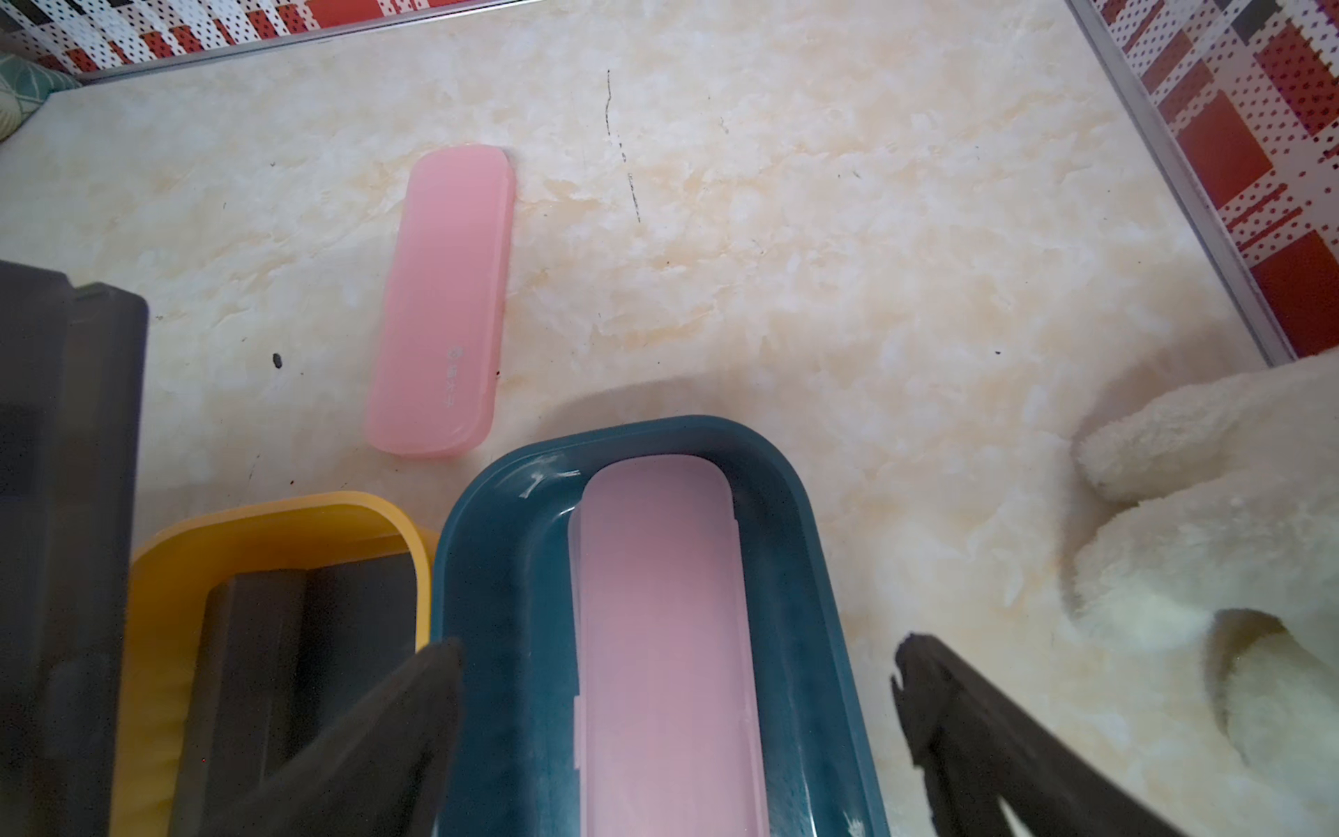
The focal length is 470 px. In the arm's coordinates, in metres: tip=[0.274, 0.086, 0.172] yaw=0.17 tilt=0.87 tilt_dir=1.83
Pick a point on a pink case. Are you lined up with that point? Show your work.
Pink case: at (660, 616)
Where the gripper would land if it went straight down: (713, 652)
Offset right in the image ≈ -0.025 m
Offset up in the image ≈ 0.014 m
Image right, in the arm's axes = (cos(yaw), sin(yaw)) = (cos(0.17), sin(0.17)) = (0.986, 0.169)
Image up, in the arm's axes = (-sin(yaw), cos(yaw)) = (-0.169, 0.986)
Move = offset right × image right + offset up × image up = -0.025 × (0.986, 0.169) + 0.014 × (-0.169, 0.986) = (-0.027, 0.010) m
Target = tip + move = (0.274, 0.086) + (-0.027, 0.010) = (0.247, 0.096) m
Length of the move = √((-0.027)² + 0.010²) = 0.029 m
Lined up (within 0.02 m)? 0.029 ≥ 0.02, so no
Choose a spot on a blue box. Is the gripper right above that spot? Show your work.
Blue box: at (805, 524)
Where the gripper would land if it went straight down: (713, 652)
Offset right in the image ≈ 0.041 m
Offset up in the image ≈ 0.049 m
Image right, in the arm's axes = (cos(yaw), sin(yaw)) = (cos(0.17), sin(0.17)) = (0.986, 0.169)
Image up, in the arm's axes = (-sin(yaw), cos(yaw)) = (-0.169, 0.986)
Move = offset right × image right + offset up × image up = 0.041 × (0.986, 0.169) + 0.049 × (-0.169, 0.986) = (0.032, 0.055) m
Target = tip + move = (0.274, 0.086) + (0.032, 0.055) = (0.306, 0.141) m
Length of the move = √(0.032² + 0.055²) = 0.064 m
Lined up (within 0.02 m)? 0.064 ≥ 0.02, so no
